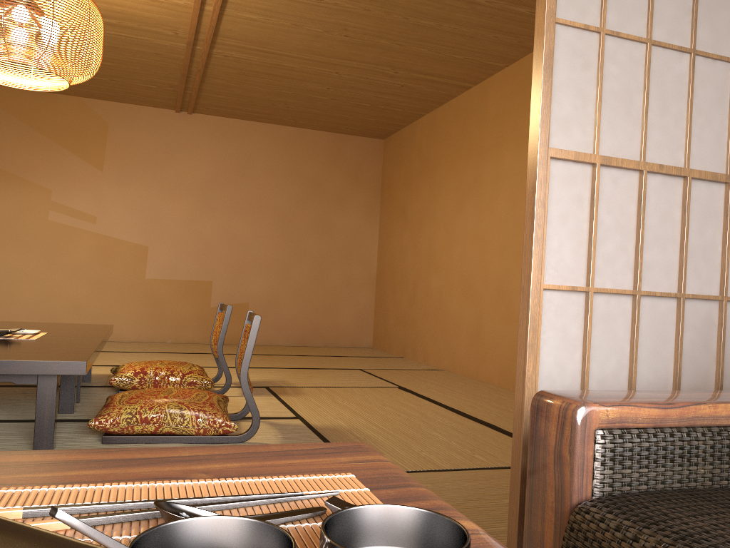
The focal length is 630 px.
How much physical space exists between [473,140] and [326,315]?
285cm

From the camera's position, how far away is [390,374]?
5184 millimetres

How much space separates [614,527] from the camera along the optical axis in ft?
2.67

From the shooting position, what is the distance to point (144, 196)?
264 inches

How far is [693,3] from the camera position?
60.1 inches

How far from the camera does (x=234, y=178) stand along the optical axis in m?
7.01

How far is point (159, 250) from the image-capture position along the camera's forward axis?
676 centimetres

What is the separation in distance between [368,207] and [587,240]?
509cm

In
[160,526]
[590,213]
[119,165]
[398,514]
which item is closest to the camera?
[160,526]

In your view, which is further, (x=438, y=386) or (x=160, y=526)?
(x=438, y=386)

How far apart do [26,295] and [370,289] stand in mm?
3670

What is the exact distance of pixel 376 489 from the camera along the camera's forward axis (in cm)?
55

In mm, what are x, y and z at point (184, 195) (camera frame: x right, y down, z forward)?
(-1955, -981, 6839)

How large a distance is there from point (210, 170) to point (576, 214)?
5.01 meters

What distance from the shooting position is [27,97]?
6.34 m

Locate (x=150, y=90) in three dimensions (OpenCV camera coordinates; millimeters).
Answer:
(-2090, -1901, 6148)

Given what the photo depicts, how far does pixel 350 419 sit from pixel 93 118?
16.0 feet

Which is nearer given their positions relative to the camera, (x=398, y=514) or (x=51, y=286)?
(x=398, y=514)

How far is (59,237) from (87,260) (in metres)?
0.35

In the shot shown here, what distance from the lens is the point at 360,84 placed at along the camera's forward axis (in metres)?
5.61

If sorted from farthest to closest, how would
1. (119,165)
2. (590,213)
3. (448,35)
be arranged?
1. (119,165)
2. (448,35)
3. (590,213)

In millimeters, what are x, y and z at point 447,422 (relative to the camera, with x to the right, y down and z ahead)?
(437, 722, 3356)

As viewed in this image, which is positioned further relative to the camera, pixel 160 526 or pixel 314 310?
pixel 314 310
